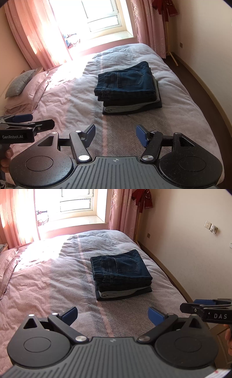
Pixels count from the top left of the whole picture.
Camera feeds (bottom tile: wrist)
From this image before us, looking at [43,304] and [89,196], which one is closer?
[43,304]

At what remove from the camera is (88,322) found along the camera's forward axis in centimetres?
49.0

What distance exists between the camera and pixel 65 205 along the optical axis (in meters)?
1.887

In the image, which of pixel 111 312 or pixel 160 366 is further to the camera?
pixel 111 312

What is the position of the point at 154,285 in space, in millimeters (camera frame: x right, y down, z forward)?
(277, 22, 679)

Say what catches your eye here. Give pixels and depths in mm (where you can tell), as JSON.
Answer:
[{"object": "cream wall", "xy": [188, 254], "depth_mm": 1136}, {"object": "bed", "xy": [43, 283], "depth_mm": 637}, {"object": "window", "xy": [75, 202]}]

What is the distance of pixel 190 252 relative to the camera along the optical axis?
1.106 m

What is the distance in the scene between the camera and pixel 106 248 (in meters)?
0.949

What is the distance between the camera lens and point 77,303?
56.8 cm

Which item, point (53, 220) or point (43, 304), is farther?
point (53, 220)

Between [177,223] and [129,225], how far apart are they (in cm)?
86.0

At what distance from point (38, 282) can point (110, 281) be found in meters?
0.524

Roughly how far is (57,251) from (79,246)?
215mm

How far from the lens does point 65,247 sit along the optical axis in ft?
3.145

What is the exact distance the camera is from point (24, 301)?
51.5 centimetres

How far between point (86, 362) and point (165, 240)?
1.832 m

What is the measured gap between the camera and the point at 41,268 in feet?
2.406

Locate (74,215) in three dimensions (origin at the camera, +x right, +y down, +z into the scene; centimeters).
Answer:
(-88.8, -156.7, 210.5)
